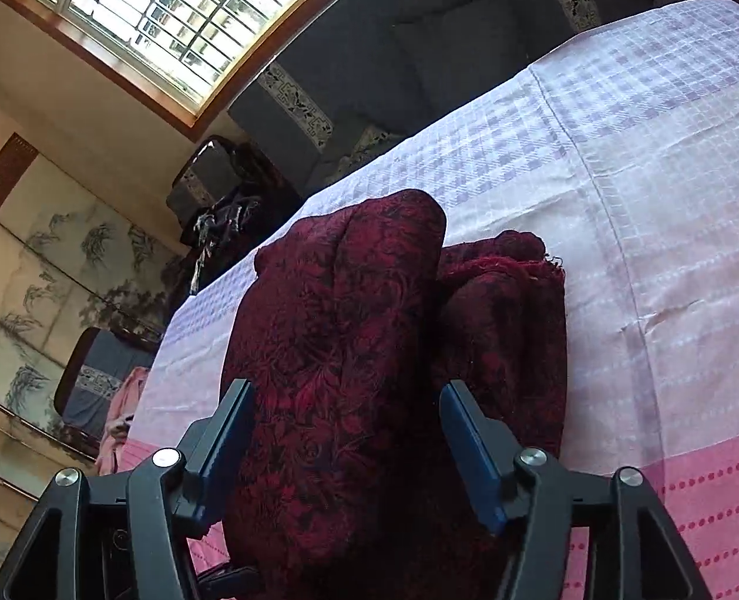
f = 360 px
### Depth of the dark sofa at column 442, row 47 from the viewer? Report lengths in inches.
About 31 inches.

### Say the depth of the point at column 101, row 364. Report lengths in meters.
Somewhere near 1.31 meters.

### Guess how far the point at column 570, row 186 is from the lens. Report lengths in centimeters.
Maybe 23 centimeters.

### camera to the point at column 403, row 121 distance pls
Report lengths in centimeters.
I'd say 107 centimeters.

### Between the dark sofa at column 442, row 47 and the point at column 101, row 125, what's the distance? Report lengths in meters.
~1.69 meters

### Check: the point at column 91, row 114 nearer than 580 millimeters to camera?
no

